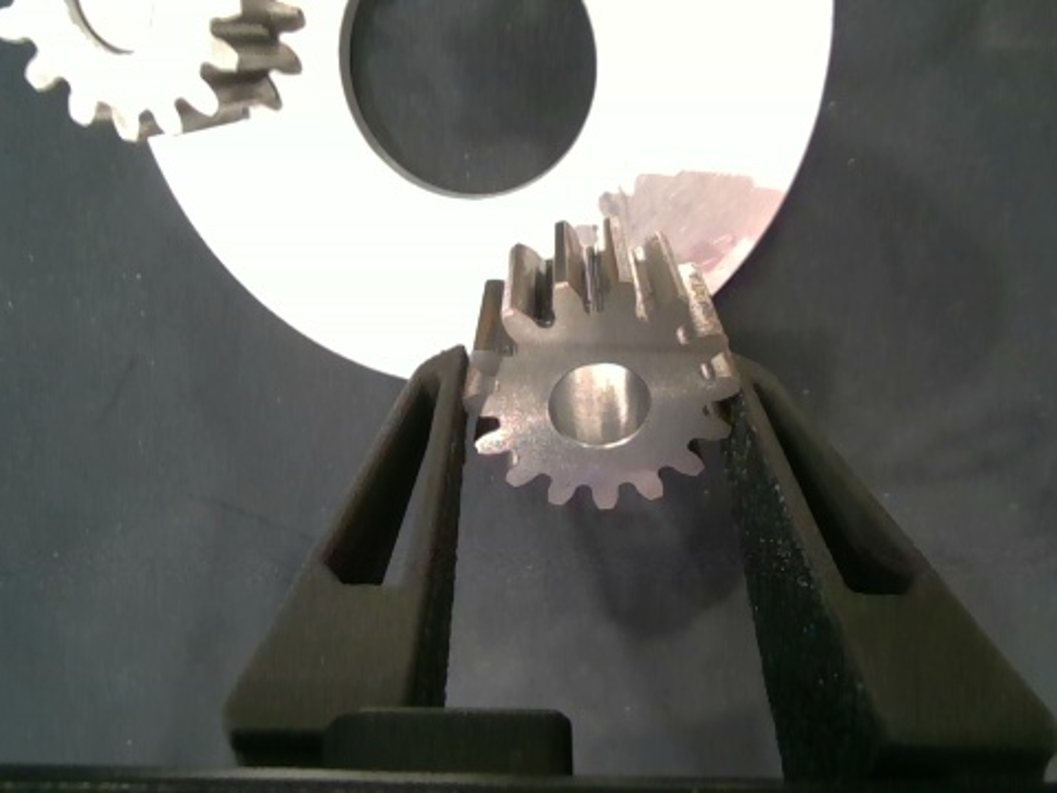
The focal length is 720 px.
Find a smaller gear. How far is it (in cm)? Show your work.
Pixel: (595, 395)
Edge pixels: (477, 341), (737, 391)
Size in pixels = √((737 − 477)² + (391 − 341)²) = 265 px
True size ≈ 3.9 cm
Depth = focal length × true size ÷ size in pixels = 720 × 3.9 ÷ 265 = 10.6 cm
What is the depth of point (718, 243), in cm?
15.2
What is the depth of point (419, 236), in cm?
15.3
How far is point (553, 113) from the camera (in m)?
0.147
